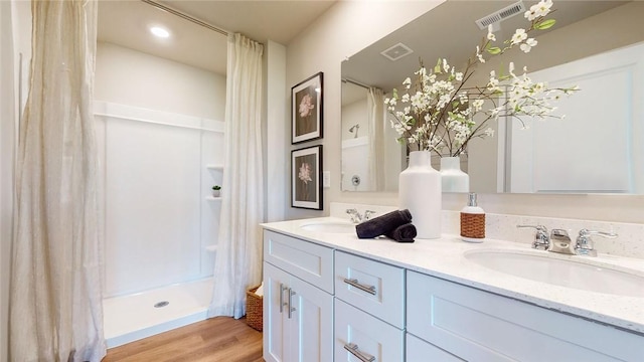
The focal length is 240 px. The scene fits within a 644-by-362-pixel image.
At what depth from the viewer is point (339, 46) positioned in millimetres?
1682

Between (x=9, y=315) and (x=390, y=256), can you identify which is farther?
(x=9, y=315)

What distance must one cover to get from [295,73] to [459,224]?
5.64 feet

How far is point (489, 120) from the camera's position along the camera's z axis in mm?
1003

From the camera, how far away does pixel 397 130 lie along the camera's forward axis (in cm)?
129

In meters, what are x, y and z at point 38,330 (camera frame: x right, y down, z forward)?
(-1.44, 0.76, 1.23)

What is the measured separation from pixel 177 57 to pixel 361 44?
1964mm

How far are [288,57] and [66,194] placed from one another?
5.93ft

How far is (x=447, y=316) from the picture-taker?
594 millimetres

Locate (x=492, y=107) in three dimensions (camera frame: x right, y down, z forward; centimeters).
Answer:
(70, -30, 99)

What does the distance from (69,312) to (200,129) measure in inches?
73.0

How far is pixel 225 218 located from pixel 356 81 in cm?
142

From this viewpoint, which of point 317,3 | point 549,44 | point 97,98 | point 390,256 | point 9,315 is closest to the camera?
point 390,256

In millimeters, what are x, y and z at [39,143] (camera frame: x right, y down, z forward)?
(-1431, -191, 1229)

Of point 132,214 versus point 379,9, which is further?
point 132,214

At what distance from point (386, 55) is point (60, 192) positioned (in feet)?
6.32

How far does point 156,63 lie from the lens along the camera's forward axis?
2418mm

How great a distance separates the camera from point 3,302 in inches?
43.5

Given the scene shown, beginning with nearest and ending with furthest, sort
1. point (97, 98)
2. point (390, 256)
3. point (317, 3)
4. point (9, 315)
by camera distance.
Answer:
1. point (390, 256)
2. point (9, 315)
3. point (317, 3)
4. point (97, 98)

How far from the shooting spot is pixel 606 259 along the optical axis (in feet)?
2.27

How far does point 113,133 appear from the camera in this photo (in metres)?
2.18

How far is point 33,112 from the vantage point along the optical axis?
1.21 metres

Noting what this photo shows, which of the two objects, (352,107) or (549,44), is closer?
(549,44)
